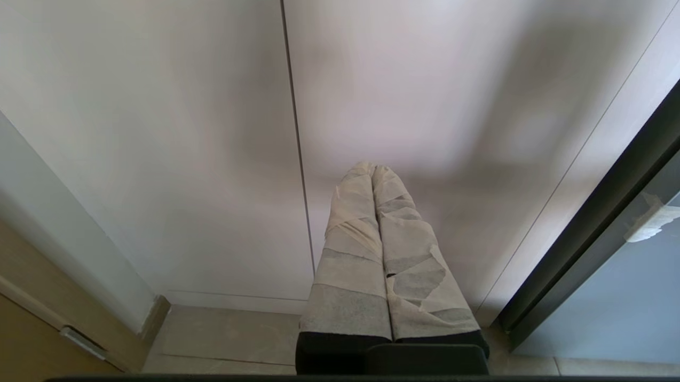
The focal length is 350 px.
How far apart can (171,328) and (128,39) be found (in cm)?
89.9

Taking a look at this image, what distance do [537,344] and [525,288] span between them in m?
0.204

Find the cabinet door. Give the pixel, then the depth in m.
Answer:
[426, 95], 0.511 m

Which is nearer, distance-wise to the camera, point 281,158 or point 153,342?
point 281,158

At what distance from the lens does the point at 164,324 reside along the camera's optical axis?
3.504 ft

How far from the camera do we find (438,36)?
0.447 metres

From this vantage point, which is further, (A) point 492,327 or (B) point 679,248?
(A) point 492,327

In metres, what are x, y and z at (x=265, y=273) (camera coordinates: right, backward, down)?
(-0.202, -0.928, 0.221)

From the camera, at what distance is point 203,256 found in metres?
0.873

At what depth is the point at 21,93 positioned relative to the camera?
0.533 m

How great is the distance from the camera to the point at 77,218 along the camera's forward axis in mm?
724

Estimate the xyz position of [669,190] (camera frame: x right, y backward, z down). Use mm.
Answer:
(496, -520, -1)

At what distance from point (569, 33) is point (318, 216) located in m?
0.512

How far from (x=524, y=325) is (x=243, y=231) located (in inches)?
32.01

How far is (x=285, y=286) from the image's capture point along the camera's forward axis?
0.982 metres

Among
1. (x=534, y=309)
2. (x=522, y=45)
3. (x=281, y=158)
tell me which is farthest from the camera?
(x=534, y=309)

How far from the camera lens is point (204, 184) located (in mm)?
675

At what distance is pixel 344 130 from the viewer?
0.565 meters
